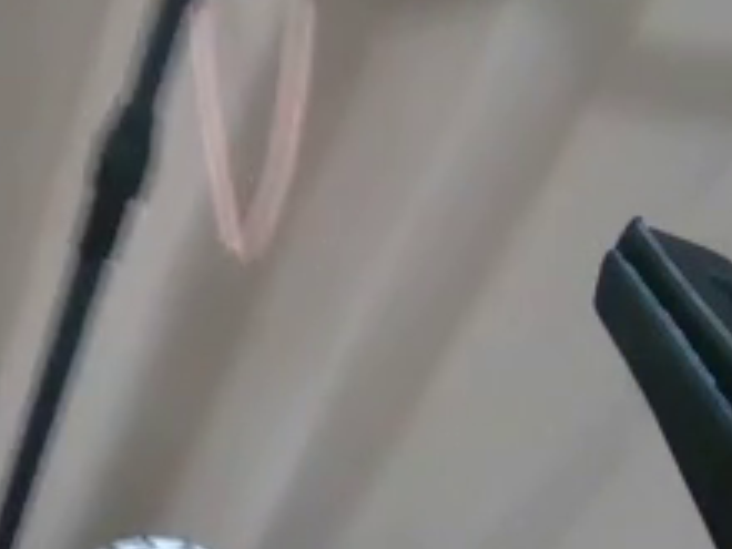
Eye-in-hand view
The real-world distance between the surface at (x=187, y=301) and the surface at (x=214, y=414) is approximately 0.119 m.
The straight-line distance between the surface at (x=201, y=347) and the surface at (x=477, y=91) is 0.350 m.
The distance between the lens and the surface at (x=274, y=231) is 0.935 m.
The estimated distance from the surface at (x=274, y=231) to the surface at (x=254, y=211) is 0.030 m.
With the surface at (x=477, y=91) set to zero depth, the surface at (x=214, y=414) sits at 0.170 m.
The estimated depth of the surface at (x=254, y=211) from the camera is 0.914 m.
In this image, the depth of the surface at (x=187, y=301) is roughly 0.982 m.
